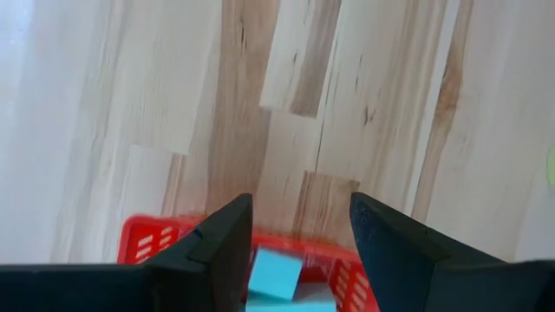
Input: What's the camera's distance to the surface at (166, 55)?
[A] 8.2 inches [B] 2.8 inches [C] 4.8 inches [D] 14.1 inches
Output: A
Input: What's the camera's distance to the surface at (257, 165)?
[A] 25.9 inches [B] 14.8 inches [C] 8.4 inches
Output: C
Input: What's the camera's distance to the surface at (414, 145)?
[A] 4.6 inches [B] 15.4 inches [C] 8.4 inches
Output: C
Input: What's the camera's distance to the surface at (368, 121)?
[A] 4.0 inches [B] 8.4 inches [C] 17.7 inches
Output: B
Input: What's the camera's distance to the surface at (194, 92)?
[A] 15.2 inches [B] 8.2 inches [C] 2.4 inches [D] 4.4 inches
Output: B
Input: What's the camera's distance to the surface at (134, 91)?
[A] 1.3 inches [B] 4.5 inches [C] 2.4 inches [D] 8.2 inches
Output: D
